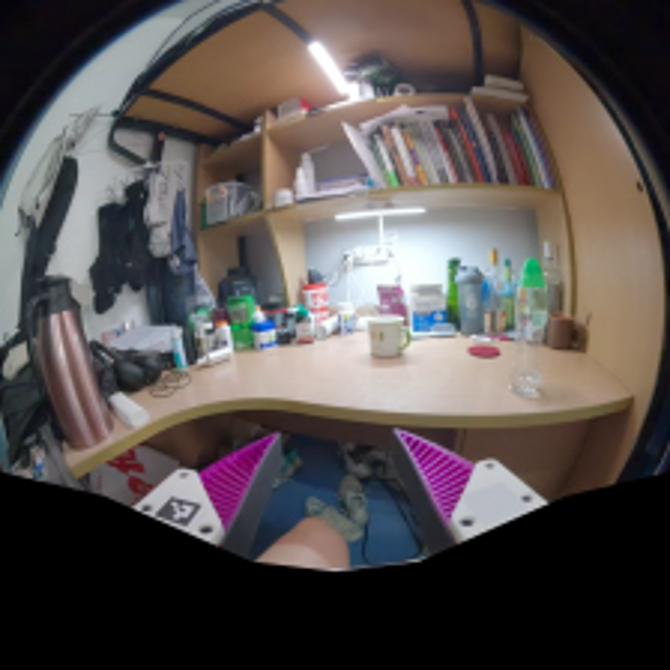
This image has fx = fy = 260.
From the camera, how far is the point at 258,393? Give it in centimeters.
49.1 centimeters
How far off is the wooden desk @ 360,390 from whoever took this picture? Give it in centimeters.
47.9 centimeters
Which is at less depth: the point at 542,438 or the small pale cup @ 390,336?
The point at 542,438
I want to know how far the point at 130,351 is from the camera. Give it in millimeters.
574 millimeters
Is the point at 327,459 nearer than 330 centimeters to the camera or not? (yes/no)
Yes
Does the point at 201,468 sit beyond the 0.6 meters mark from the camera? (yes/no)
Yes
